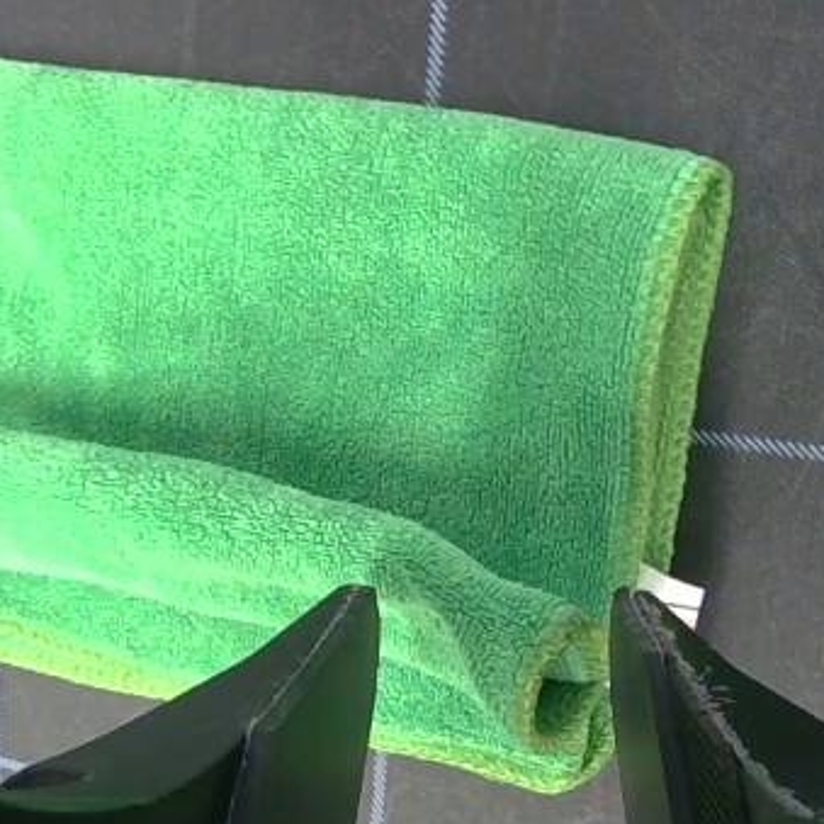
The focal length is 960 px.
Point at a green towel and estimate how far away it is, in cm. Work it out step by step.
Position in the image: (117, 365)
Edges: (131, 690), (234, 89)
Size in the image = √((234 − 131)² + (690 − 89)²) = 610 px
Physical size ≈ 13.6 cm
Distance = focal length × physical size ÷ size in the image = 960 × 13.6 ÷ 610 = 21.4 cm
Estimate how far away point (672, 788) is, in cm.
10.1
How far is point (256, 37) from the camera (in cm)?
19.7
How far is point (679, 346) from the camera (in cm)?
18.0
